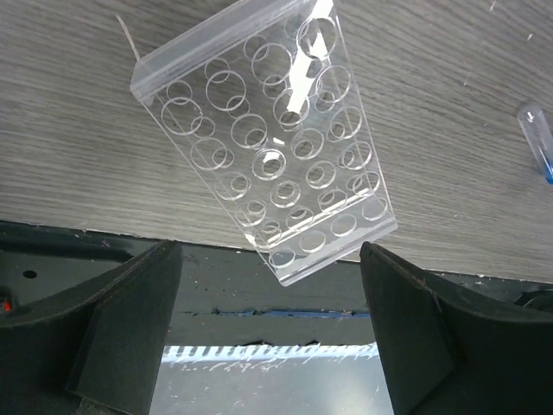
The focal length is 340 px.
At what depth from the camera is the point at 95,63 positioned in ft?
0.447

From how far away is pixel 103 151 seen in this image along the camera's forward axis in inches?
6.27

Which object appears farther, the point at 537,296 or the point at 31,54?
the point at 537,296

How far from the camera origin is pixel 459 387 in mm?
73

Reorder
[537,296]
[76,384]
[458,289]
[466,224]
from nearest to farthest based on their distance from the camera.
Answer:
1. [76,384]
2. [458,289]
3. [466,224]
4. [537,296]

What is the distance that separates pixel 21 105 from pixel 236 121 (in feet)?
0.296

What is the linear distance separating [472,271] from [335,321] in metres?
0.139

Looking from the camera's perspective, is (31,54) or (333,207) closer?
(31,54)

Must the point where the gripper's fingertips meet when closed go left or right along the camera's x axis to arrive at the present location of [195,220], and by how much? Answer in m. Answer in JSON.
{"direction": "left", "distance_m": 0.044}

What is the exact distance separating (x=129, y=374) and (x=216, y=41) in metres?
0.127

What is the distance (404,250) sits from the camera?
26.9 centimetres

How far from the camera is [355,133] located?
18.9cm

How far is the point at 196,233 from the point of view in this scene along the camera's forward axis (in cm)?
20.3

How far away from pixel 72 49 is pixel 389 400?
0.523 m

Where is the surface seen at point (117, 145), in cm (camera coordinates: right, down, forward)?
(-7.6, -3.0, 15.9)

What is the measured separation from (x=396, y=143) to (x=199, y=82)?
118 mm

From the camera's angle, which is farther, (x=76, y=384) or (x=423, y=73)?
(x=423, y=73)

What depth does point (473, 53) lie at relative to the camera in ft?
0.582

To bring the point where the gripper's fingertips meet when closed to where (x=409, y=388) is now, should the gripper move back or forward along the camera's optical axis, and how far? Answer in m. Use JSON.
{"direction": "back", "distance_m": 0.051}

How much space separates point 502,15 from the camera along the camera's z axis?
16.8 cm

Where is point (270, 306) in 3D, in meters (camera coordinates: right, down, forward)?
(-0.005, 0.076, 0.266)

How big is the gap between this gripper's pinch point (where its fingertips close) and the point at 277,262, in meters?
0.048

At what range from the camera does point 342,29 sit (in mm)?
153

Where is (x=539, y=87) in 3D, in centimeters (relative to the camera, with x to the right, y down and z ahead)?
(15.9, -7.4, 20.3)

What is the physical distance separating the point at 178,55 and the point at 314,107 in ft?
0.229

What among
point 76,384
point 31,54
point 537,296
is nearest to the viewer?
point 76,384

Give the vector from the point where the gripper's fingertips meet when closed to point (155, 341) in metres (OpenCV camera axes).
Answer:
(-0.040, 0.029, -0.030)
